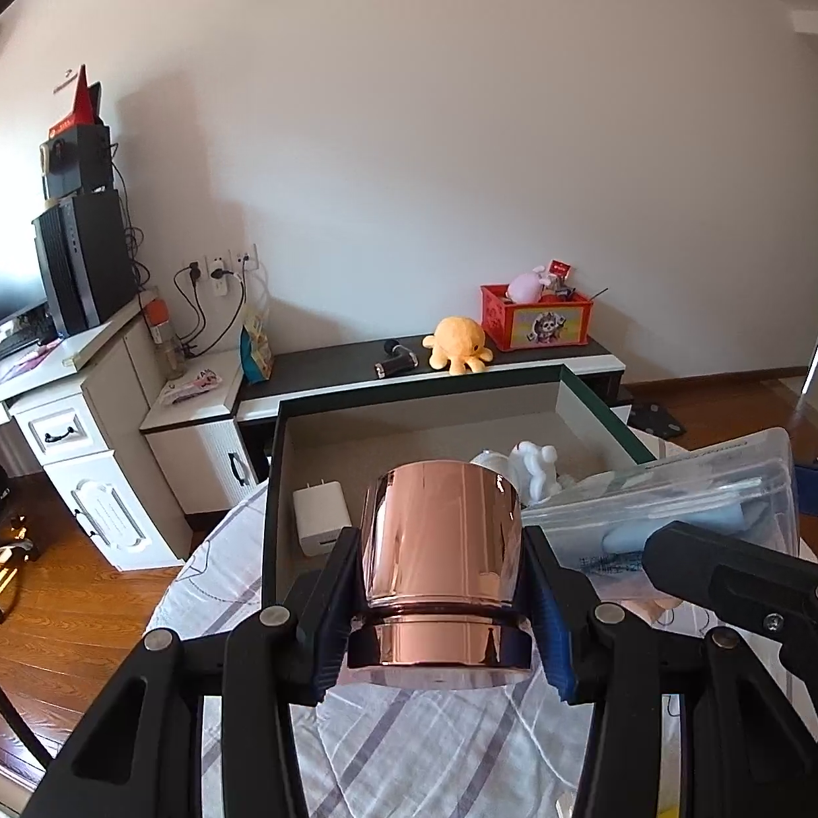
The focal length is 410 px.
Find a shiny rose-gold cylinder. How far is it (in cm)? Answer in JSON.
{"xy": [441, 523], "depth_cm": 9.6}
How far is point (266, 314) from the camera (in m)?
1.21
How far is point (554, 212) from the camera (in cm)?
124.6
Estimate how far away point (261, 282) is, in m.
1.15
